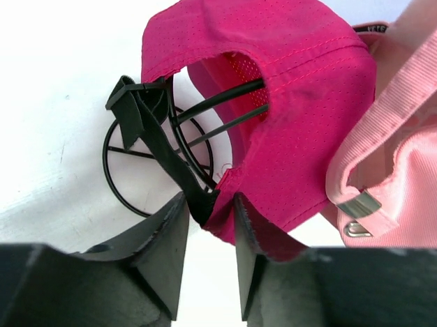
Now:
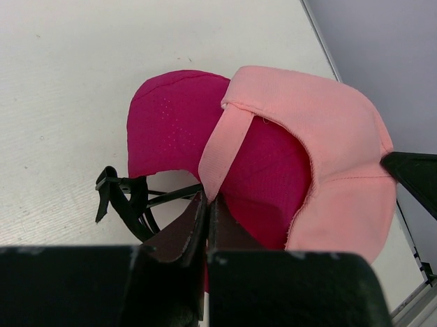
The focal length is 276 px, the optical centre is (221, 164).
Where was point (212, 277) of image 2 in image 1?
on the gripper
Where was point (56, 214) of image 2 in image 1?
out of view
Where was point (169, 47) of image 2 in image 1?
out of view
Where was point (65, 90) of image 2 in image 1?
out of view
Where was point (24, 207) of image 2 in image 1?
out of view
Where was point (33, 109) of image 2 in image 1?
out of view
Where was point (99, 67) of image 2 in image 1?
out of view
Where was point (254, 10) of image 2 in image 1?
out of view
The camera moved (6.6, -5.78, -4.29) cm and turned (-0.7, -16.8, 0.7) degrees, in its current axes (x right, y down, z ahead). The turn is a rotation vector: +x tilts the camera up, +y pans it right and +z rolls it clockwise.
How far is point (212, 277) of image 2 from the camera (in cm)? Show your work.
In image 1: it moves with the camera, so can't triangulate
Estimated depth ≈ 3.1 cm
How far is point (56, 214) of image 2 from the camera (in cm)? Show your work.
In image 1: out of view, so can't triangulate
Estimated depth ≈ 32.2 cm
